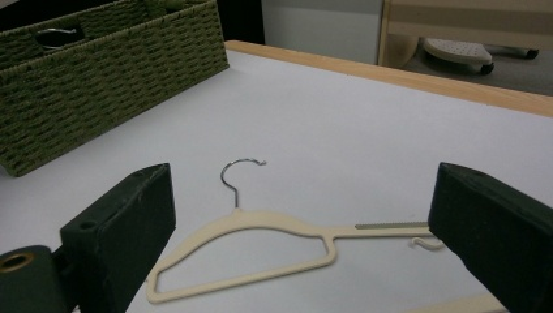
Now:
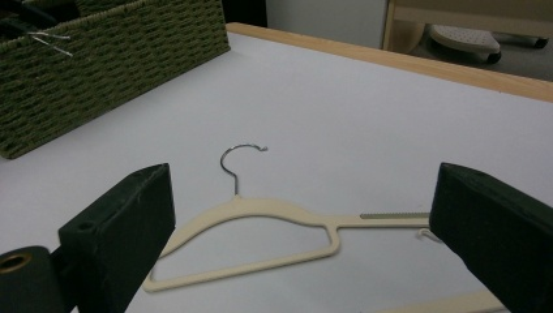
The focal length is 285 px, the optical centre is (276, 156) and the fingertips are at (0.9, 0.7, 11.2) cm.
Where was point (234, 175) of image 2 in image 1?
[234, 189]
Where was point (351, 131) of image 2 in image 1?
[347, 144]
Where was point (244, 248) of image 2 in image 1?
[244, 259]
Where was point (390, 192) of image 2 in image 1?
[384, 203]
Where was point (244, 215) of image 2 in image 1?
[244, 228]
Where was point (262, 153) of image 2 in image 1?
[261, 167]
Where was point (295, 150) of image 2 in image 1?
[293, 164]
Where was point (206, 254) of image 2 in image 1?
[208, 266]
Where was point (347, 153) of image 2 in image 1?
[343, 166]
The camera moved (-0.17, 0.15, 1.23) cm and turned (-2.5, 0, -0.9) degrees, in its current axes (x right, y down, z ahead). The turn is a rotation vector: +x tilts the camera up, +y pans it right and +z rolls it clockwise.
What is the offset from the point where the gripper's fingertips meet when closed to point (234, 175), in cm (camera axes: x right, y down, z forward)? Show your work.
In image 1: (234, 189)
Lens distortion: small
Without the rotation = (234, 189) rotated by (2.5, 0, 0.9) degrees = (234, 176)
Parallax in y = 176 − 175 = 1 px, too small to triangulate
Estimated depth ≈ 28.7 cm
Right of the camera = (x − centre x) × depth / focal length = (234 − 276) × 28.7 / 285 = -4.2 cm
Down from the camera = (y − centre y) × depth / focal length = (175 − 156) × 28.7 / 285 = 1.9 cm
Offset = (right, down, depth) − fingertips = (-4.2, 1.9, 28.7) − (0.9, 0.7, 11.2) = (-5.1, 1.2, 17.5) cm
Between the fingers? no
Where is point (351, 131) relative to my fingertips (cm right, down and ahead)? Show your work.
In image 1: (347, 144)
Lens distortion: small
Without the rotation = (347, 144) rotated by (2.5, 0, 0.9) degrees = (347, 133)
Parallax in x = 347 − 351 = -4 px, too small to triangulate
Estimated depth ≈ 32.1 cm
Right of the camera = (x − centre x) × depth / focal length = (351 − 276) × 32.1 / 285 = 8.4 cm
Down from the camera = (y − centre y) × depth / focal length = (131 − 156) × 32.1 / 285 = -2.8 cm
Offset = (right, down, depth) − fingertips = (8.4, -2.8, 32.1) − (0.9, 0.7, 11.2) = (7.5, -3.5, 20.9) cm
Between the fingers? no
